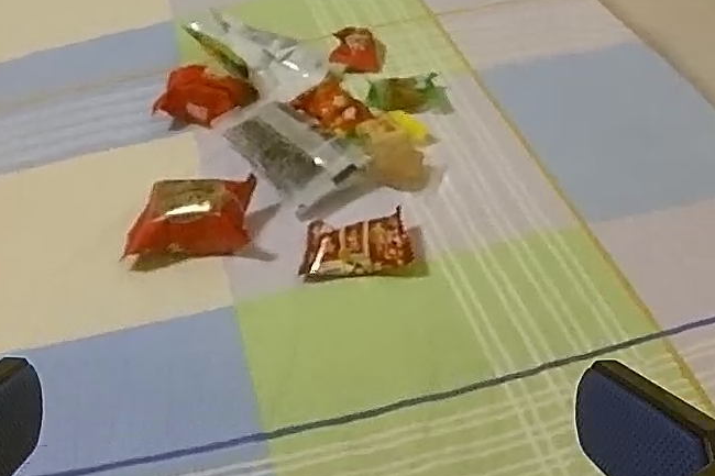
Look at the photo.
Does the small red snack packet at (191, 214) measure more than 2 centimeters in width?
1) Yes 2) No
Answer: 1
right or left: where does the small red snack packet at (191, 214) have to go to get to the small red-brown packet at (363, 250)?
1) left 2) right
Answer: 2
